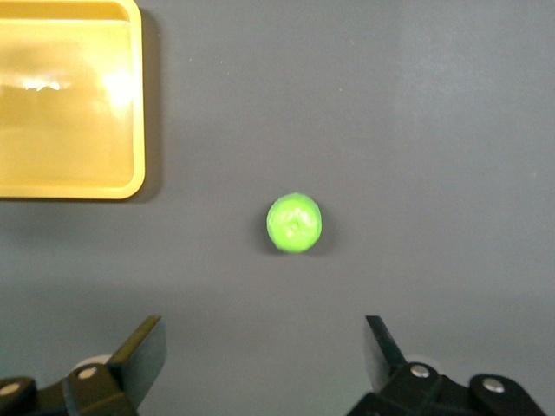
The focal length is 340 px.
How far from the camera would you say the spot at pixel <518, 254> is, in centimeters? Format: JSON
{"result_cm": 47.3}
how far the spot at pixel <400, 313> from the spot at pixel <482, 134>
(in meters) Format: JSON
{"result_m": 0.275}
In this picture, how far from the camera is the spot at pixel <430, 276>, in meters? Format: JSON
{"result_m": 0.479}
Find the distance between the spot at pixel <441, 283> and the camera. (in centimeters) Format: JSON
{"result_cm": 47.9}
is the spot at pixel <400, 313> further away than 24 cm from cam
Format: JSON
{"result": true}
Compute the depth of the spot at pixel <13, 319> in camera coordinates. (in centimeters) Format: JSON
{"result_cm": 49.6}
